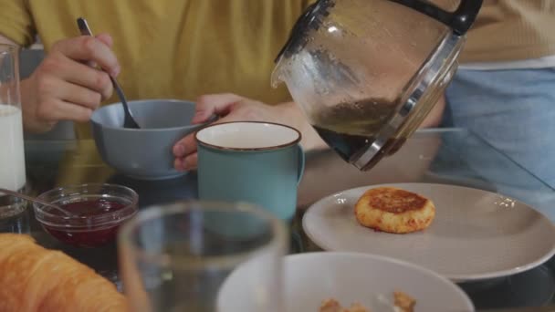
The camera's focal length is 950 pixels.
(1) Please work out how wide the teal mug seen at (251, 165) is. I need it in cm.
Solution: roughly 9.8 centimeters
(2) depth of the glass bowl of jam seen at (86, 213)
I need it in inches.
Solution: roughly 35.2 inches
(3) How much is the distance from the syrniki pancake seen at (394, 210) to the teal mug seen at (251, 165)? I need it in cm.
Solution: roughly 14.9 centimeters
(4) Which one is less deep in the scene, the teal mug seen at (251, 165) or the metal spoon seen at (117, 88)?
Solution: the teal mug
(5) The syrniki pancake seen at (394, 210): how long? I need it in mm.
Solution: roughly 76 millimeters
